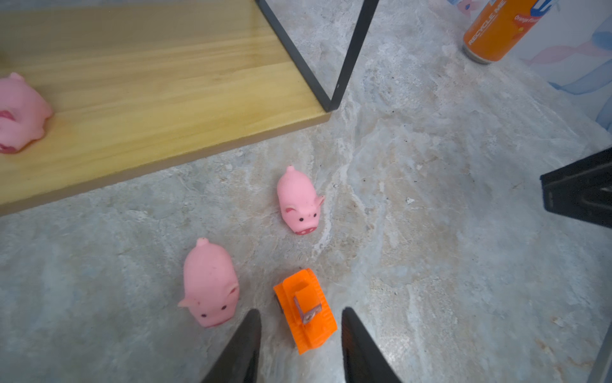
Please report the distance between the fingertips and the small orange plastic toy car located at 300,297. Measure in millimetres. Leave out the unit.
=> 34
